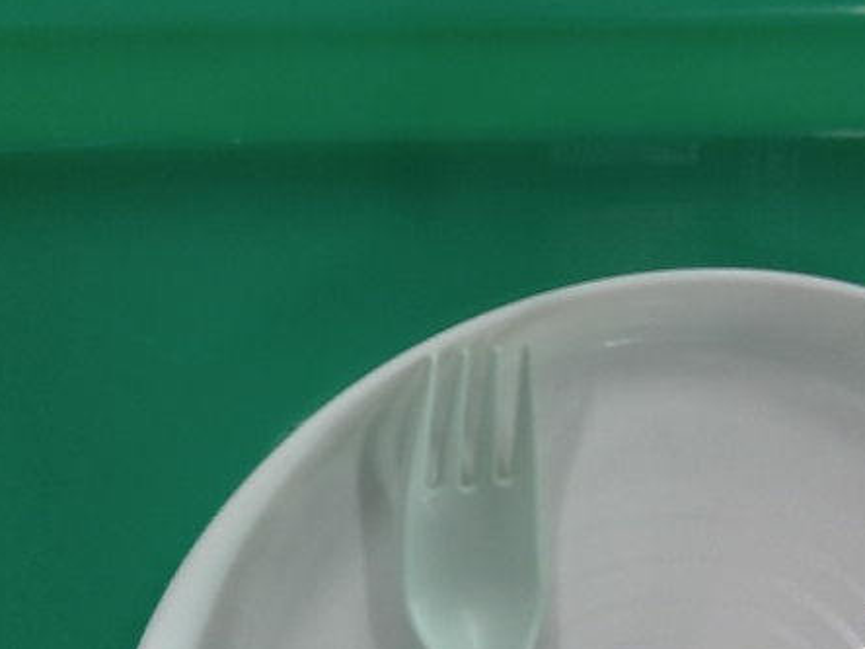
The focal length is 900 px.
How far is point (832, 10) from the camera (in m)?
0.121
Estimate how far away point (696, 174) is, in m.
0.153
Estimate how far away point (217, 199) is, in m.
0.149
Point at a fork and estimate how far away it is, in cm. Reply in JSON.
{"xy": [476, 573], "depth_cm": 14.7}
